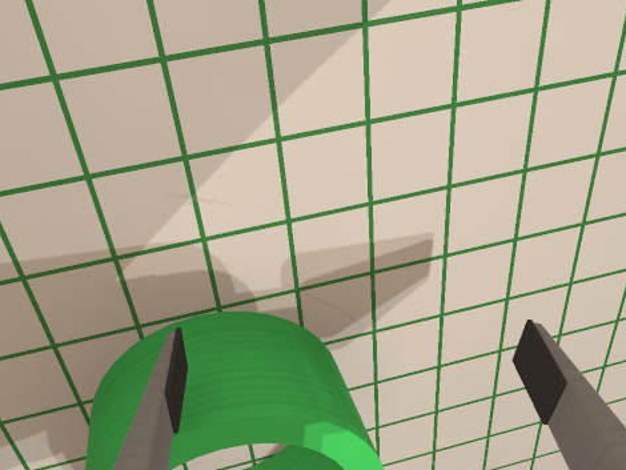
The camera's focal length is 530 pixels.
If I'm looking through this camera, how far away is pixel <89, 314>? 17.0 cm
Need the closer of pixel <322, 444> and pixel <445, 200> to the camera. pixel <322, 444>
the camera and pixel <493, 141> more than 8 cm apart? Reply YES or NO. YES
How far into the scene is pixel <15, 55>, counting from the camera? 12.9 cm
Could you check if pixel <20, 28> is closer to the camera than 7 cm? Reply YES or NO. NO
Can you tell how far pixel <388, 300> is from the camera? 20.2 cm
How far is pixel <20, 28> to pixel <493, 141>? 14.2 cm
